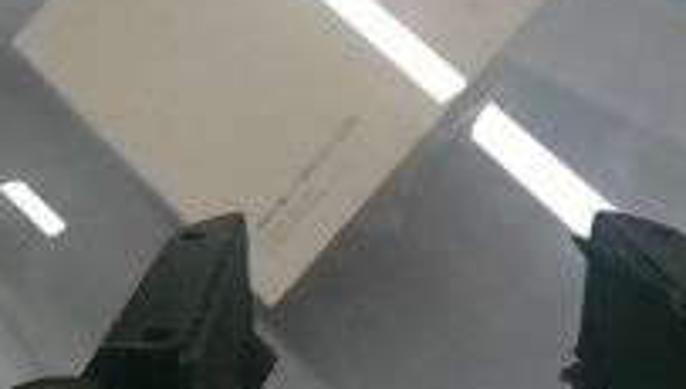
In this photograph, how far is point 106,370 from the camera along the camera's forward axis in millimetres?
71

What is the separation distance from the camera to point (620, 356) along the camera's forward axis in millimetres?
91

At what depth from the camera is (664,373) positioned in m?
0.080

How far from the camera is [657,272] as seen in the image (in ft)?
0.278

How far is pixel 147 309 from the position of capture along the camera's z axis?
0.079 meters

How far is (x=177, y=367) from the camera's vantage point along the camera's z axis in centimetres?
7.0

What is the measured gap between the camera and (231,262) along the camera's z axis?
9.4 centimetres

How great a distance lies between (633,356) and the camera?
8.7 cm
